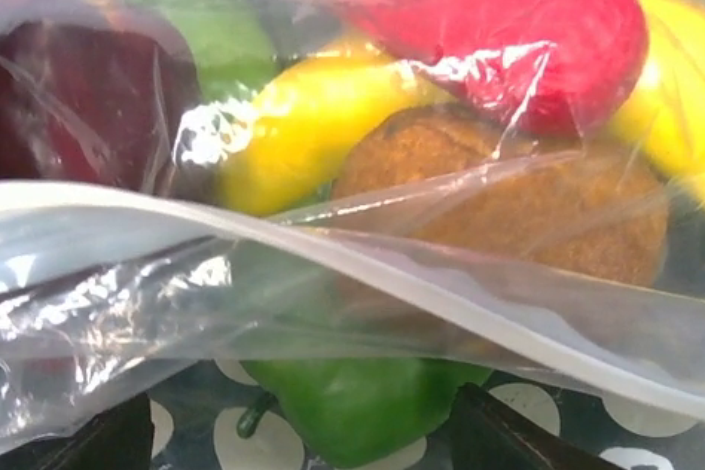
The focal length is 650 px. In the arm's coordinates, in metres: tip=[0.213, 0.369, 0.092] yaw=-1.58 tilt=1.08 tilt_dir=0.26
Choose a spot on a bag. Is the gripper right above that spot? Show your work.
Bag: at (382, 173)
Going straight down, the gripper lands at: (273, 389)
Error right in the picture ≈ 0.039 m
Error up in the picture ≈ 0.035 m
Picture right, in the arm's axes = (cos(yaw), sin(yaw)) = (cos(-1.58), sin(-1.58)) = (-0.009, -1.000)
Picture up, in the arm's axes = (-sin(yaw), cos(yaw)) = (1.000, -0.009)
Move = error right · picture right + error up · picture up = 0.039 · (-0.009, -1.000) + 0.035 · (1.000, -0.009) = (0.035, -0.039) m
Goal = tip + move = (0.213, 0.369) + (0.035, -0.039) = (0.248, 0.330) m
Distance to move = √(0.035² + (-0.039)²) = 0.052 m
Lined up (within 0.02 m)? 0.052 ≥ 0.02, so no
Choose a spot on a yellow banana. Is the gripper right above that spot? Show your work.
Yellow banana: at (339, 91)
Going straight down, the gripper lands at: (273, 389)
Error right in the picture ≈ 0.035 m
Error up in the picture ≈ 0.048 m
Picture right, in the arm's axes = (cos(yaw), sin(yaw)) = (cos(-1.58), sin(-1.58)) = (-0.009, -1.000)
Picture up, in the arm's axes = (-sin(yaw), cos(yaw)) = (1.000, -0.009)
Move = error right · picture right + error up · picture up = 0.035 · (-0.009, -1.000) + 0.048 · (1.000, -0.009) = (0.048, -0.035) m
Goal = tip + move = (0.213, 0.369) + (0.048, -0.035) = (0.261, 0.334) m
Distance to move = √(0.048² + (-0.035)²) = 0.059 m
Lined up (within 0.02 m)? 0.059 ≥ 0.02, so no
